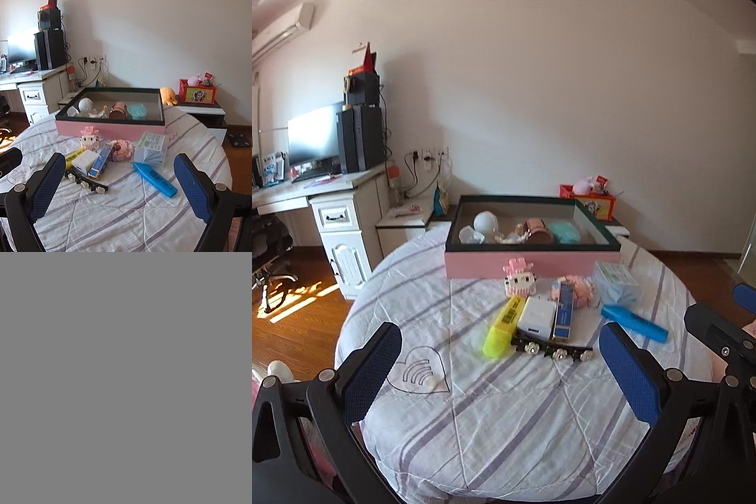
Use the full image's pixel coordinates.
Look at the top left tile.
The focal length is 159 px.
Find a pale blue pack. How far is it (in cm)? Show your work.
Location: (151, 150)
Edges: (136, 146), (165, 152)
Size in pixels = sqrt((165 - 136)**2 + (152 - 146)**2) = 30 px
Actual size ~ 5.6 cm
Distance from the camera = focal length * actual size / size in pixels = 159 * 5.6 / 30 = 29.7 cm
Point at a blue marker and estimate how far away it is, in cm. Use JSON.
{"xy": [155, 179], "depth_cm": 25.4}
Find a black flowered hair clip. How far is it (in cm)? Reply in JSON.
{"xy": [86, 183], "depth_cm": 25.5}
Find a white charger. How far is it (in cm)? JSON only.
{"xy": [84, 162], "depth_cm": 29.5}
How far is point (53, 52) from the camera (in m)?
1.285
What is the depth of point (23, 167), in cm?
29.4
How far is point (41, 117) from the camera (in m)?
1.302
